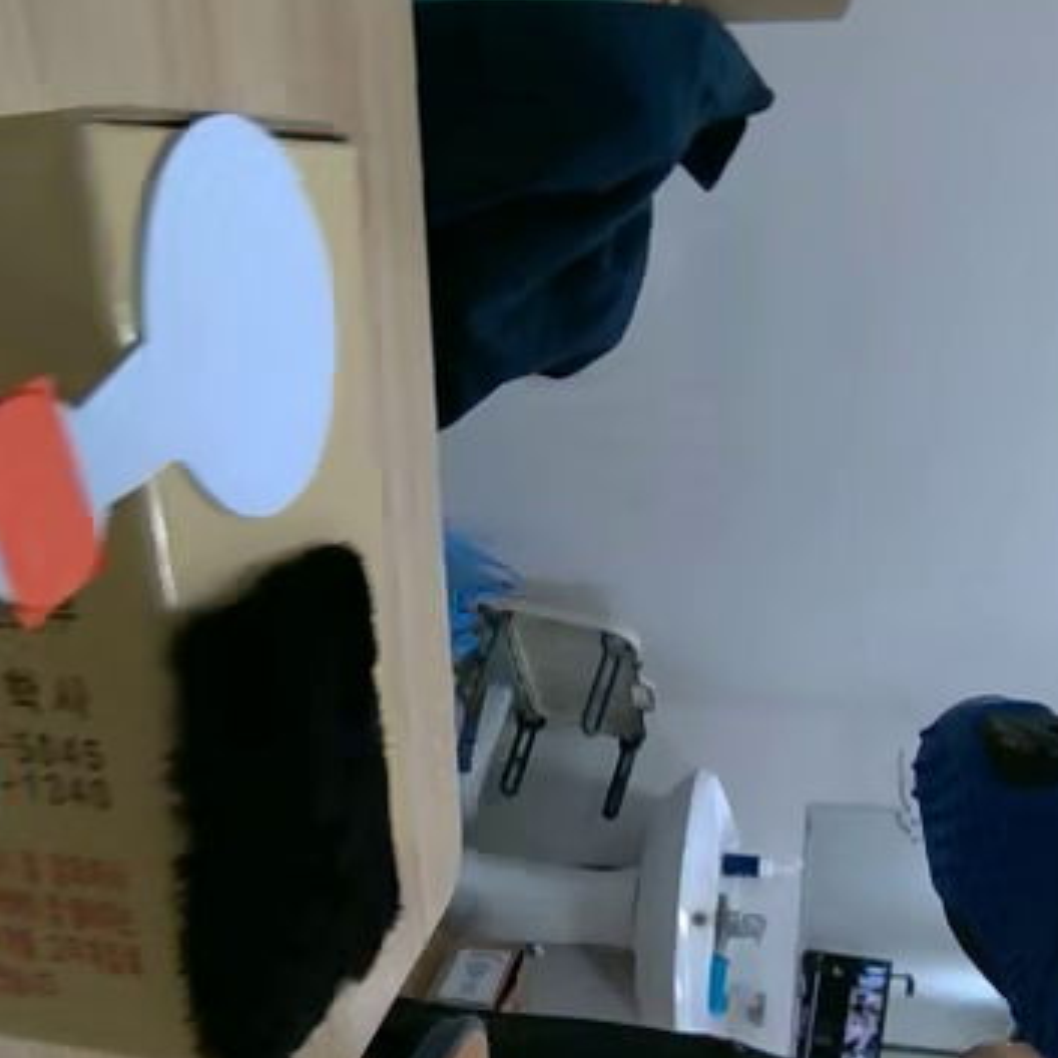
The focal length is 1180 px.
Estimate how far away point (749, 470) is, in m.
1.812
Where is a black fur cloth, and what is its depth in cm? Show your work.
Location: (290, 873)
Endpoints: (277, 565), (294, 1048)
Span in pixels = √((294 - 277)² + (1048 - 565)²) = 483 px
Actual span ≈ 9.6 cm
Distance = focal length × actual span / span in pixels = 1180 × 9.6 / 483 = 23.5 cm
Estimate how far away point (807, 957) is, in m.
2.652
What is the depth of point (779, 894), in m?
2.533
